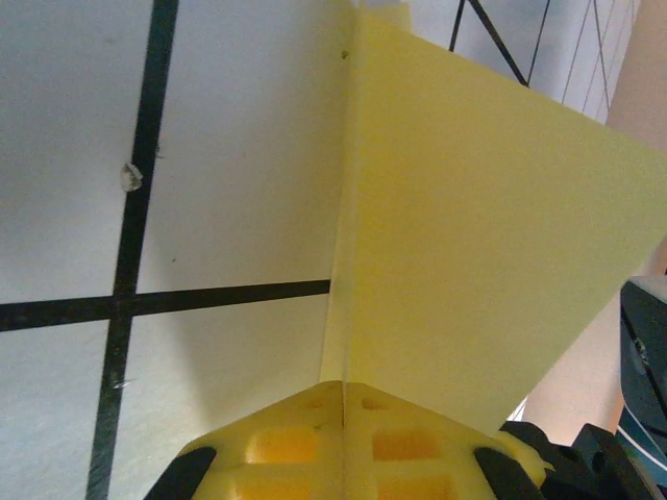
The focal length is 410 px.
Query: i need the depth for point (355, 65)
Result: From the viewpoint of this photo, point (355, 65) is 9.9 centimeters away.
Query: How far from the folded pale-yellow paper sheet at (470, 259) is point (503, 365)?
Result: From point (503, 365) to the folded pale-yellow paper sheet at (470, 259) it is 3.2 centimeters.
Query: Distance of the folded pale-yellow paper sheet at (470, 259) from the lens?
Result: From the viewpoint of this photo, the folded pale-yellow paper sheet at (470, 259) is 10.7 centimeters away.
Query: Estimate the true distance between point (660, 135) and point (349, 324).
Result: The Euclidean distance from point (660, 135) to point (349, 324) measures 63.8 centimeters.
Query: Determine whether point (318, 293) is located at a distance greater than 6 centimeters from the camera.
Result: yes
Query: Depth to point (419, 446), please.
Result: The estimated depth of point (419, 446) from the camera is 7.1 centimeters.
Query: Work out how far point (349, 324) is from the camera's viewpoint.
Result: From the lens, point (349, 324) is about 11.0 centimeters away.
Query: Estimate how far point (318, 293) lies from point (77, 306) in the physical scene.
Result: The distance of point (77, 306) from point (318, 293) is about 6.0 centimeters.
